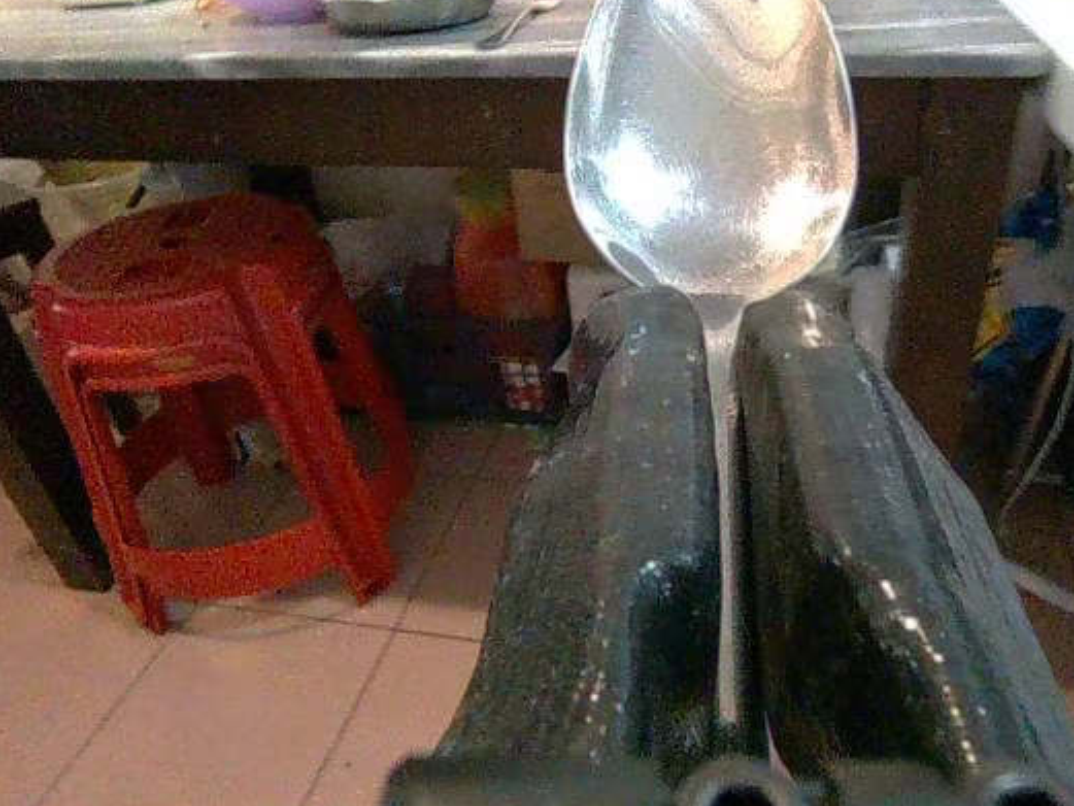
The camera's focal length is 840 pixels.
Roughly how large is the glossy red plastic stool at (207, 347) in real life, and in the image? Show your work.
Actual size ≈ 48.6 cm
Edges: (159, 206), (289, 588)
Size in pixels = √((289 - 159)² + (588 - 206)²) = 404 px
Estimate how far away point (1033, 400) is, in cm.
96.5
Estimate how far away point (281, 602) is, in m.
1.069
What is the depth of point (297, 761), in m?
0.887
